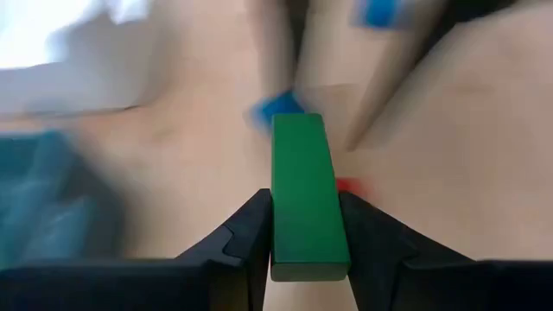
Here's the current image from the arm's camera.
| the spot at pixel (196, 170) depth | 198 mm. |
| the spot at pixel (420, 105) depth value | 205 mm. |
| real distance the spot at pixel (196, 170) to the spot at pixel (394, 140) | 140 mm. |
